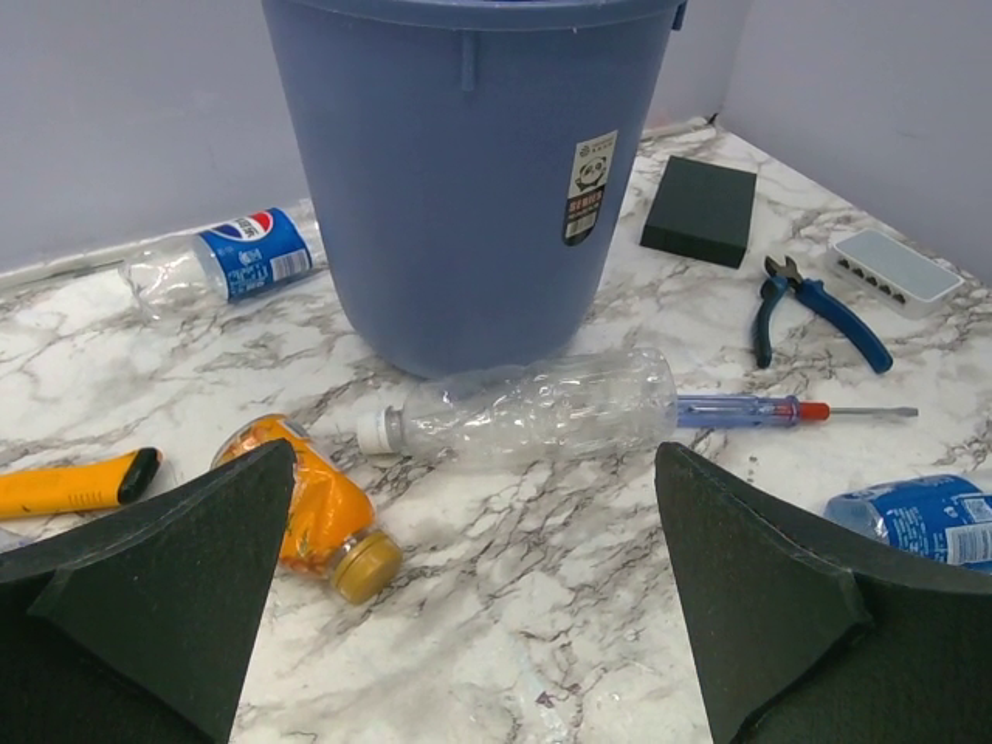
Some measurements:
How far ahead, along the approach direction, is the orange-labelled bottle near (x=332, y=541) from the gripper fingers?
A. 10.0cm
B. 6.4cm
B.
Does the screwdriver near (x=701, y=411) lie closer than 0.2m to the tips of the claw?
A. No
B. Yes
A.
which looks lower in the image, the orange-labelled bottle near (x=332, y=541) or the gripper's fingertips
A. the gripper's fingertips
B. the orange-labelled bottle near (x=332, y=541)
B.
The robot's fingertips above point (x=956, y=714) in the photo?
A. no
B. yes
B.
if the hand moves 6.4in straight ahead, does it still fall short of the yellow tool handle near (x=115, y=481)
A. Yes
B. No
B.
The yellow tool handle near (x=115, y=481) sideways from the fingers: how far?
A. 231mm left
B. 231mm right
A.
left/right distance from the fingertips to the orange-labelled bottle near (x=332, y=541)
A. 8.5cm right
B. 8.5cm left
B.
